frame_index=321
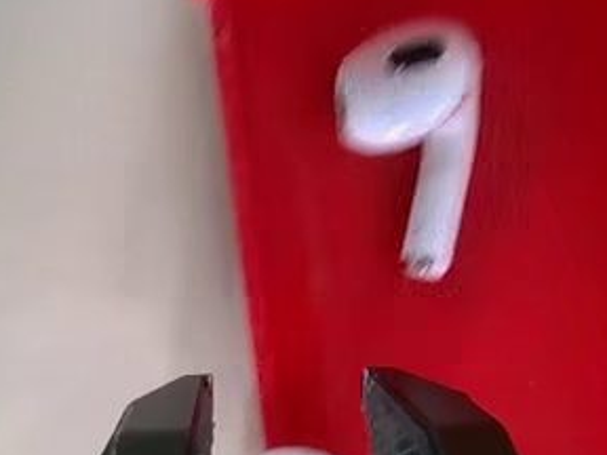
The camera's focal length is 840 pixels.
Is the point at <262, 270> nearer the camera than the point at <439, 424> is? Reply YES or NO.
NO
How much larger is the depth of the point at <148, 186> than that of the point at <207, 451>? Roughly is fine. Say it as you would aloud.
four centimetres
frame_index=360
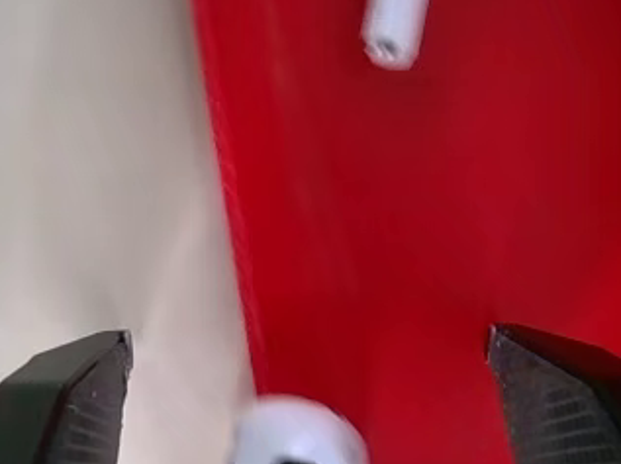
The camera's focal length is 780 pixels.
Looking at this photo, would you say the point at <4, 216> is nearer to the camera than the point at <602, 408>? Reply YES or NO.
NO
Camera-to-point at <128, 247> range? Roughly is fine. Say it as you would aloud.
eleven centimetres
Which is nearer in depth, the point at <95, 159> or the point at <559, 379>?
the point at <559, 379>
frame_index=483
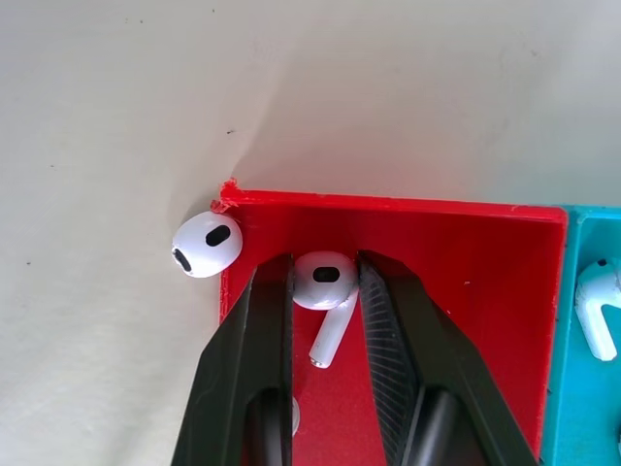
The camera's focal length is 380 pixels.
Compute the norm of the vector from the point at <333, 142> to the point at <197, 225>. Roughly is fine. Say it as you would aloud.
four centimetres
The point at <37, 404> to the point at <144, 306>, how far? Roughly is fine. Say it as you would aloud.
four centimetres
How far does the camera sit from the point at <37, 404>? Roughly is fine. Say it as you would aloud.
eleven centimetres
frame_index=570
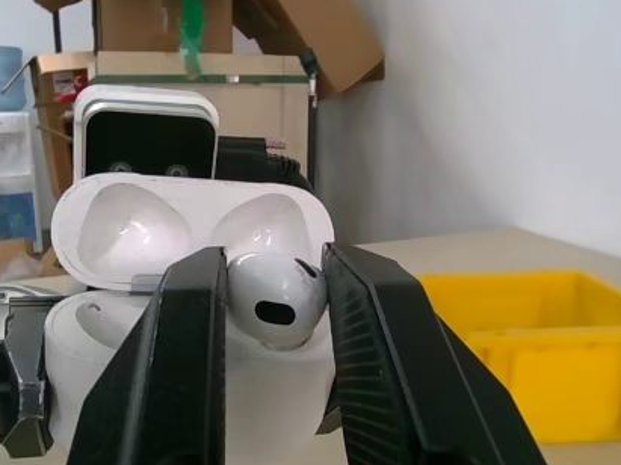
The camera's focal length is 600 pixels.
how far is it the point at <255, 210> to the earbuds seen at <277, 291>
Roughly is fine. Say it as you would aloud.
four centimetres
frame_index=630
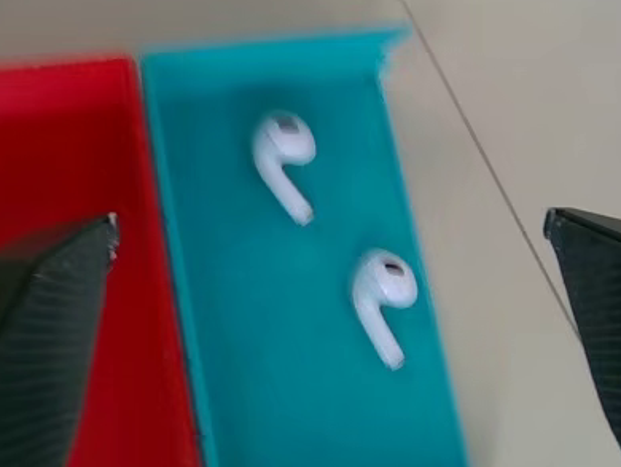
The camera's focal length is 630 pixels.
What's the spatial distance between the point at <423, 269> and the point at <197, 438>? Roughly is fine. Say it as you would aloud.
eleven centimetres
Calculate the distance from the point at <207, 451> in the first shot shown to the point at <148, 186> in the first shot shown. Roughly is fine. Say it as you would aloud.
six centimetres
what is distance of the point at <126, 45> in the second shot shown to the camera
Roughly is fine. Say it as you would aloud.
eleven centimetres
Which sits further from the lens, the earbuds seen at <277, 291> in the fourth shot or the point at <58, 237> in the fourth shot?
the point at <58, 237> in the fourth shot
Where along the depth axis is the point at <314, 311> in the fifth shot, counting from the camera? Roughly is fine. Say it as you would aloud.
twenty-four centimetres
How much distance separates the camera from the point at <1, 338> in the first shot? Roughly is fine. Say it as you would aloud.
thirteen centimetres
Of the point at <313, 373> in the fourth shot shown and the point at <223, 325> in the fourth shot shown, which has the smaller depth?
the point at <223, 325> in the fourth shot shown
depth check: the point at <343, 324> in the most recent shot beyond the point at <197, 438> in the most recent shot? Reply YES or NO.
YES
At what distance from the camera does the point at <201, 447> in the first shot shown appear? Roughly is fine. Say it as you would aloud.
eight centimetres
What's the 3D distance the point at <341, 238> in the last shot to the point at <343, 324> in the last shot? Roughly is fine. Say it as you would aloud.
three centimetres
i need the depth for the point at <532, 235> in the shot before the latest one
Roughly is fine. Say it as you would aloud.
ninety-two centimetres
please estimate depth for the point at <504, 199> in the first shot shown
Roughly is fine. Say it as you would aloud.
thirteen centimetres
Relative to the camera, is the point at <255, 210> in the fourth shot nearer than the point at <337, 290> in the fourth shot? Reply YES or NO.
NO
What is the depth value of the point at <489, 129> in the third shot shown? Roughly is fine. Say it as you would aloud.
eleven centimetres
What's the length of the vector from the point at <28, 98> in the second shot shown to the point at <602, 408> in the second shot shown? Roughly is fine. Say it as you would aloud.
eight centimetres
